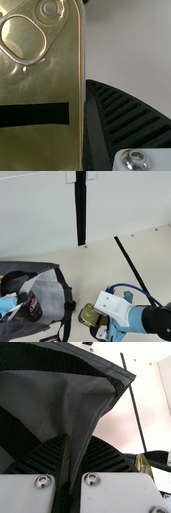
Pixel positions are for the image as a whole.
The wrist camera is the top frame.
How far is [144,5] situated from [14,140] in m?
0.243

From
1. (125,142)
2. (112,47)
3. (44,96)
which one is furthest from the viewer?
(112,47)

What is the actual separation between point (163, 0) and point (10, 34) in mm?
246

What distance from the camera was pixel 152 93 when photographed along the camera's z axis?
281 mm

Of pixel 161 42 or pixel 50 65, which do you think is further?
pixel 161 42

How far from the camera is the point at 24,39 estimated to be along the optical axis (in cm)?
9.8

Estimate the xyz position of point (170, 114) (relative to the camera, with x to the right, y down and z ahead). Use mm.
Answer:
(87, 30, 282)

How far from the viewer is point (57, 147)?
10.7 centimetres

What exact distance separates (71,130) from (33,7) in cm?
5.3

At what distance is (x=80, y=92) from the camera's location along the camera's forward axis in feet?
0.349

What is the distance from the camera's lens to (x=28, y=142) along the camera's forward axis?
10.4 centimetres

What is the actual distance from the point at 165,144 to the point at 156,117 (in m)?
0.013

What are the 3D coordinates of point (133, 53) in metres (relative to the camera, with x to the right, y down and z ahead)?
(0.052, -0.035, 0.284)

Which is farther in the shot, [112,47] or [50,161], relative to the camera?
[112,47]

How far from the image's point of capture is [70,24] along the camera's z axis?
0.334 feet

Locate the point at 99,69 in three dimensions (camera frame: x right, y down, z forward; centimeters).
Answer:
(1.4, -1.8, 27.6)

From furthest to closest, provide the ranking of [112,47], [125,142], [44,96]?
[112,47] > [44,96] > [125,142]

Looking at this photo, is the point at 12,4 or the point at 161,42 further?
the point at 161,42

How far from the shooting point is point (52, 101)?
4.09 inches

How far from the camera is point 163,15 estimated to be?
29.6 centimetres

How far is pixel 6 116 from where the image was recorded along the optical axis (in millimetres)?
100

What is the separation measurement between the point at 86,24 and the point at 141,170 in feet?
0.762
